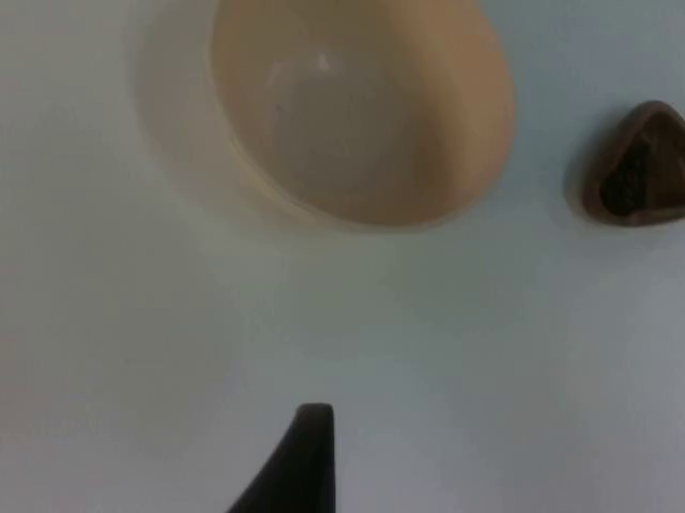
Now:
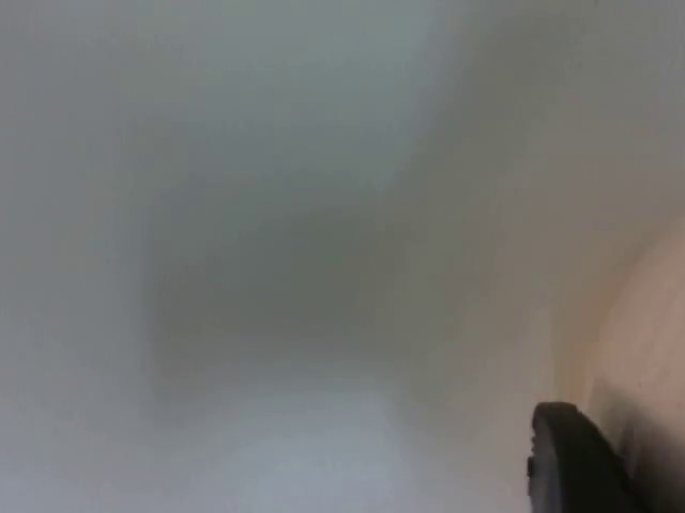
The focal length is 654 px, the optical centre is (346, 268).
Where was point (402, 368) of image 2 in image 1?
[153, 144]
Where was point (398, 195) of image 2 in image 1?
[131, 75]
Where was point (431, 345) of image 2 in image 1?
[165, 134]
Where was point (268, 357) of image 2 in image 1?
[87, 141]
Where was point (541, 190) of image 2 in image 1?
[200, 68]
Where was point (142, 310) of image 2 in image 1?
[29, 125]
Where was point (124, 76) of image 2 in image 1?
[9, 47]
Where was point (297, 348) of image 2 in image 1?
[99, 138]
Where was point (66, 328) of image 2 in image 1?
[1, 133]
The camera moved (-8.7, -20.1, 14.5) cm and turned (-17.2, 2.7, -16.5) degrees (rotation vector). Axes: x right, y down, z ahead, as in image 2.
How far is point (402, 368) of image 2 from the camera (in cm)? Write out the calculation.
Same point in image 1: (153, 144)
Lens distortion: small
Corrected for the turn = (153, 144) rotated by (17.2, -2.7, 16.5) degrees = (173, -145)
Disparity in y = -145 - 368 = -513 px
Pixels from centre = -145 - 268 = -413 px
Depth = (focal length * move down - pixels from centre * move ahead) / disparity = (654 * (-20.1) - (-413) * 14.5) / (-513) = (-13145.4 - (-5988.5)) / (-513) = -7156.9 / (-513) = 14.0 cm
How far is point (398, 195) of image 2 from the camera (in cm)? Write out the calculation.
Same point in image 1: (131, 75)
Lens distortion: small
Corrected for the turn = (131, 75) rotated by (17.2, -2.7, 16.5) degrees = (164, -243)
Disparity in y = -243 - 195 = -438 px
Pixels from centre = -243 - 268 = -511 px
Depth = (focal length * move down - pixels from centre * move ahead) / disparity = (654 * (-20.1) - (-511) * 14.5) / (-438) = (-13145.4 - (-7409.5)) / (-438) = -5735.9 / (-438) = 13.1 cm
